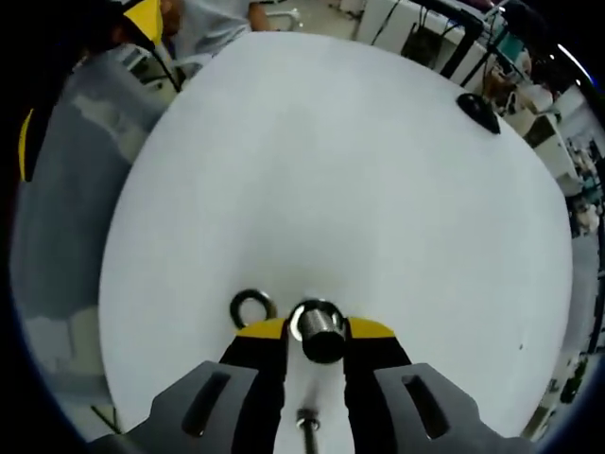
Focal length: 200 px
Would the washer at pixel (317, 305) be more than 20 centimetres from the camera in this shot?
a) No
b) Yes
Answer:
a)
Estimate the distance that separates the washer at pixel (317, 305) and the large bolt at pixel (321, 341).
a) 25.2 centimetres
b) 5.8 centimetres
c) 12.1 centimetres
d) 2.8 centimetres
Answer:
b)
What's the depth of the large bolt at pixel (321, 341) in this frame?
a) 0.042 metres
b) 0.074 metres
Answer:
b)
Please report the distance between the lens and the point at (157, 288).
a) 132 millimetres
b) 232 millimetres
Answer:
a)
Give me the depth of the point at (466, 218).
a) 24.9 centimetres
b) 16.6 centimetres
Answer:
b)
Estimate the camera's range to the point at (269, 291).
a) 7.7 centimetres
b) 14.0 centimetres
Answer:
b)
